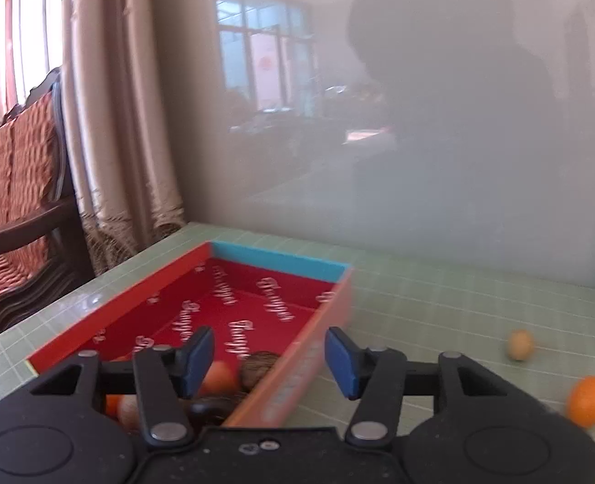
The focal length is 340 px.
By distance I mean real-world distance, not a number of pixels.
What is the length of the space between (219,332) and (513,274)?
1.156 ft

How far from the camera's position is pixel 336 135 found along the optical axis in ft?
1.511

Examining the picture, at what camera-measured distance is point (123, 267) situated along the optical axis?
0.441m

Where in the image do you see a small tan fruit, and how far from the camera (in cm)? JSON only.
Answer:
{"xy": [520, 345], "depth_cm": 23.5}

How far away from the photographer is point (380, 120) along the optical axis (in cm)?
42.2

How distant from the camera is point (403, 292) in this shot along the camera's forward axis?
0.356 metres

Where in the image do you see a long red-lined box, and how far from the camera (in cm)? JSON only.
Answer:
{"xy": [233, 304], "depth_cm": 35.3}

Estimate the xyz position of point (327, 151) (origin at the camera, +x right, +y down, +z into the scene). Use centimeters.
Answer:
(4.4, -12.9, 47.7)

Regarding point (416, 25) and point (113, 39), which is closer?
point (416, 25)

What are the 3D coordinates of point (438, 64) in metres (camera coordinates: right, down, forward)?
(0.177, -0.218, 0.354)

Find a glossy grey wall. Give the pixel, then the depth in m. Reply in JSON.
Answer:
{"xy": [415, 126], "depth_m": 0.401}

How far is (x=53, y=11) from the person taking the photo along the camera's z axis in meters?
0.842

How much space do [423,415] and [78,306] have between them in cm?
38.5

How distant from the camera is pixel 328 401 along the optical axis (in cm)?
23.3

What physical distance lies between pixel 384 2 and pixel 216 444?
475mm

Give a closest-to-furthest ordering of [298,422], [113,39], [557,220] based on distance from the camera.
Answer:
[298,422]
[557,220]
[113,39]

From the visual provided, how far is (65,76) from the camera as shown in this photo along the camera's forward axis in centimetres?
46.3

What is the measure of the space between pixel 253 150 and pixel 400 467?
534 millimetres

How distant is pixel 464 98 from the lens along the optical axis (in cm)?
35.4

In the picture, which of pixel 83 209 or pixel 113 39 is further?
pixel 83 209
